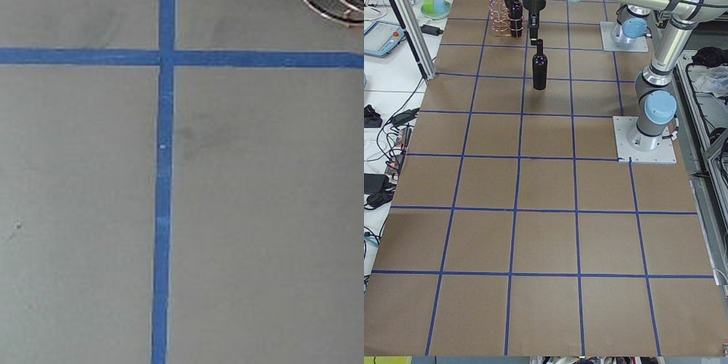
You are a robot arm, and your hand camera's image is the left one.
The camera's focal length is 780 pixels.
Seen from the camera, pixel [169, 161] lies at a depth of 49.6 cm.
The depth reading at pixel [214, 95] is 49.0 cm.
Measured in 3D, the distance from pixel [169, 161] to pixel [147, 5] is 9.8 cm.
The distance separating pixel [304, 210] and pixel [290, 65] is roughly 9.3 cm.
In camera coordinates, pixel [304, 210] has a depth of 50.2 cm.
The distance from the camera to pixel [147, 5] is 48.1 cm.
